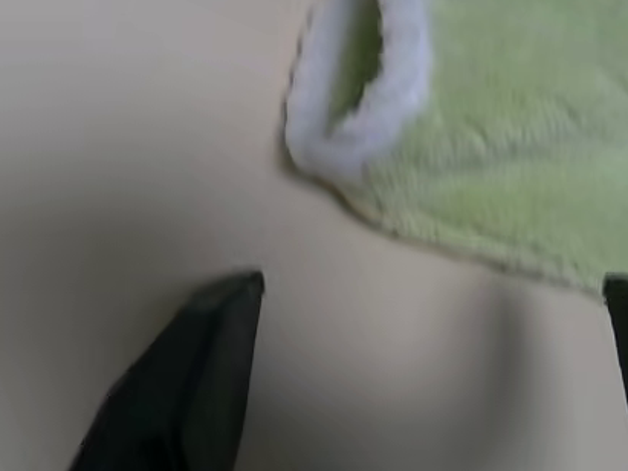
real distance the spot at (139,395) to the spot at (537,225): 0.12 m
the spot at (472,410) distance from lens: 0.15 m
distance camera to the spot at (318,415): 0.13 m
